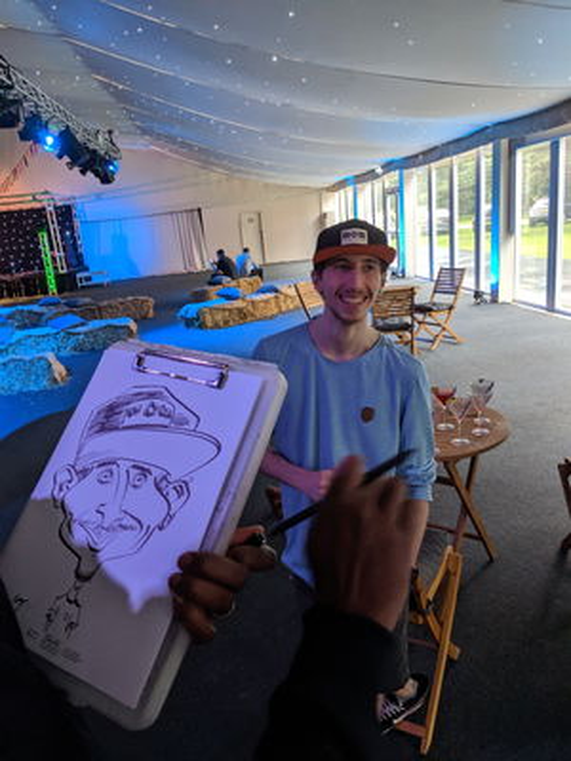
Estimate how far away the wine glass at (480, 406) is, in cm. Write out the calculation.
Edge pixels: (484, 378), (477, 427)
Real span ≈ 23.0 cm
Apparent span = √((484 − 477)² + (427 − 378)²) = 49 px
Focal length ≈ 590 px
Depth = focal length × real span ÷ apparent span = 590 × 23.0 ÷ 49 = 276.9 cm
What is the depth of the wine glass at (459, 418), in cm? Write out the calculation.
Edge pixels: (456, 396), (460, 446)
Real span ≈ 21.2 cm
Apparent span = √((460 − 456)² + (446 − 396)²) = 50 px
Depth = focal length × real span ÷ apparent span = 590 × 21.2 ÷ 50 = 250.2 cm
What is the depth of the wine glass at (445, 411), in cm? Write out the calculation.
Edge pixels: (443, 387), (444, 430)
Real span ≈ 19.7 cm
Apparent span = √((444 − 443)² + (430 − 387)²) = 43 px
Depth = focal length × real span ÷ apparent span = 590 × 19.7 ÷ 43 = 270.3 cm
